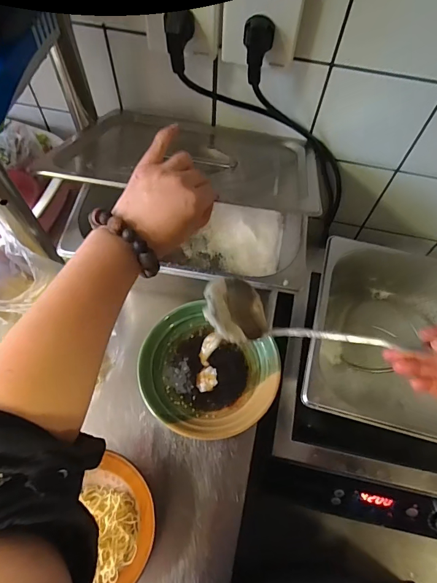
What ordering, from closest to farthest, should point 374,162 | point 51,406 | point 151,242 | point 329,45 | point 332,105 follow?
1. point 51,406
2. point 151,242
3. point 329,45
4. point 332,105
5. point 374,162

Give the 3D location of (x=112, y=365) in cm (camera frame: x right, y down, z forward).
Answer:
(-15.7, 11.0, 57.4)

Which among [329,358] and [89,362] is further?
[329,358]

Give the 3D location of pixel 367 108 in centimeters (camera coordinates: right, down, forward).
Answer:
(20.9, -25.7, 54.4)

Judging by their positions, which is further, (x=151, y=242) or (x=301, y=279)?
(x=301, y=279)

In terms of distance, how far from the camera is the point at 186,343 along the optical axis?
1.809 feet

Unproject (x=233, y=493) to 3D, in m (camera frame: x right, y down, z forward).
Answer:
(0.020, 0.262, 0.503)

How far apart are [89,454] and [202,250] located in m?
0.46

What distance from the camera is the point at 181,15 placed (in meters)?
0.44

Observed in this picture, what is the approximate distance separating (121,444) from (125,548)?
0.402 feet

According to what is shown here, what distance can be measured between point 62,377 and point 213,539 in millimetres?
349

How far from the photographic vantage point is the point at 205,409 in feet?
1.70

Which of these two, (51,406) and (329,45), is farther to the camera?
(329,45)

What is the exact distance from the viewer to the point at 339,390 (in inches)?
23.41

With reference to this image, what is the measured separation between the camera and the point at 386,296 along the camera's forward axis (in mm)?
652

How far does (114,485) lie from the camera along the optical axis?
488 mm

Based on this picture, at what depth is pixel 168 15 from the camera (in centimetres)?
44.5

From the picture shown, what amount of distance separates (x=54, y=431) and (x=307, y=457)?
0.44 m

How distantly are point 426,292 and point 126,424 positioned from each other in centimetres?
51.5

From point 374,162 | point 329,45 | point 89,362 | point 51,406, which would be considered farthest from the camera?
point 374,162

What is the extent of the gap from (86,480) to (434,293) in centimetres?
58.9

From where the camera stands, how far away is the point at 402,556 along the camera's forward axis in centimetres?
70.1

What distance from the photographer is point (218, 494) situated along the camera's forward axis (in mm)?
502
